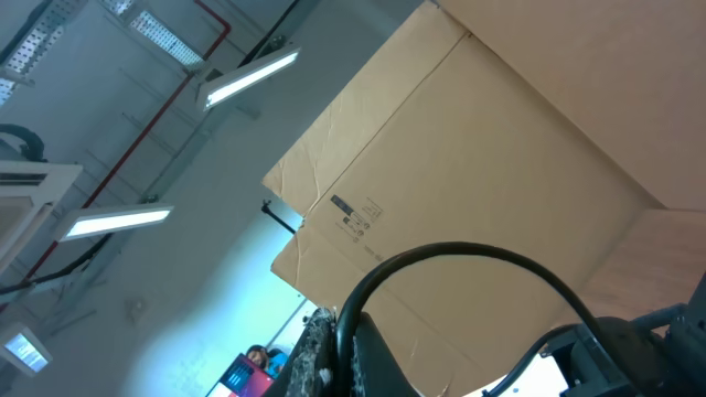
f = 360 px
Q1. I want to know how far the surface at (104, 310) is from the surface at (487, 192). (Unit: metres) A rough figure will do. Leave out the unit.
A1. 3.7

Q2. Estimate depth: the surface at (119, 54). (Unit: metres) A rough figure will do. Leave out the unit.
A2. 2.7

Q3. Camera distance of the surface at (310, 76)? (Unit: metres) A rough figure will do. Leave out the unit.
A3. 3.3

